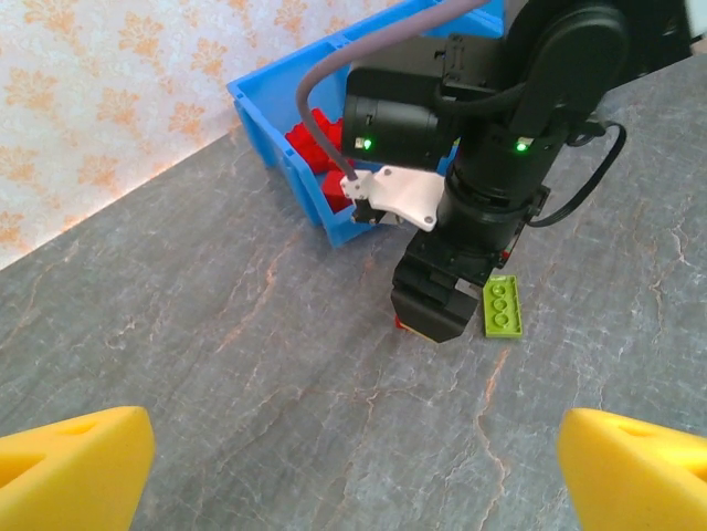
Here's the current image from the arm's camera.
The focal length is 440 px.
Tell me how far the end effector's fingertips are from the small green brick near [502, 299].
[A] 20.5 centimeters [B] 35.5 centimeters
B

